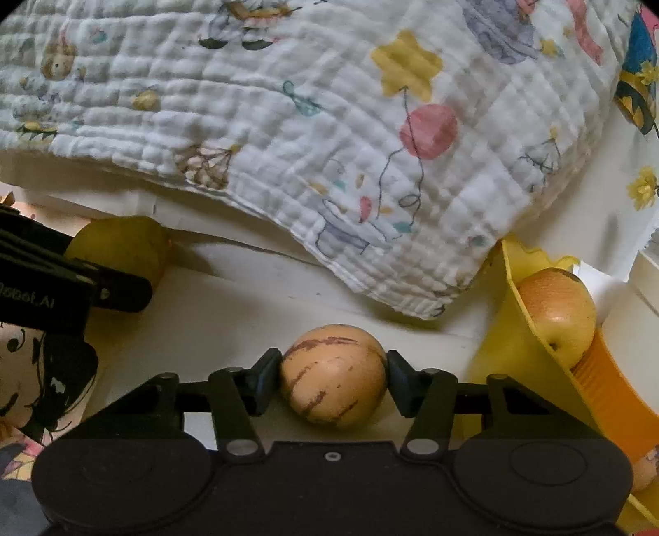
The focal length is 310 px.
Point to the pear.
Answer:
(124,247)

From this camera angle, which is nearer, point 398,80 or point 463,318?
point 398,80

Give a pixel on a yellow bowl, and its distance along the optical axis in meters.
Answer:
(519, 313), 0.111 meters

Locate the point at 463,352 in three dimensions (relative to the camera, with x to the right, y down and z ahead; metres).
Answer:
(0.100, 0.052, 0.219)

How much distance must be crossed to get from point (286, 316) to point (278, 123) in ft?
0.390

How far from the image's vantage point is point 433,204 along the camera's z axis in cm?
13.2

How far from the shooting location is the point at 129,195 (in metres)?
0.155

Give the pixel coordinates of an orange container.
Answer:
[618,396]

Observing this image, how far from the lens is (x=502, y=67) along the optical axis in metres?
0.091

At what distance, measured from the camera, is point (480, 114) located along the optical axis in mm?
106

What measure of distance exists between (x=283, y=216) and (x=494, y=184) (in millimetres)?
103

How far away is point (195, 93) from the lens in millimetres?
115

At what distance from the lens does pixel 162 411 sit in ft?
0.204

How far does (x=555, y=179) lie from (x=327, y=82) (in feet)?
0.398

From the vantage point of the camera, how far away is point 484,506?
36 mm

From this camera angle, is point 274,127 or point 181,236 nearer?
point 274,127

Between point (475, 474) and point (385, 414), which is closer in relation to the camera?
point (475, 474)

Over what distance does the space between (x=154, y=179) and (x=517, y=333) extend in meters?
0.196

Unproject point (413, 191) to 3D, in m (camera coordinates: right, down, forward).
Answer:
(0.035, -0.041, 0.128)

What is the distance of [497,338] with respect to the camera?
13.9cm

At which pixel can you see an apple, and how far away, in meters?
(556,313), 0.118 meters
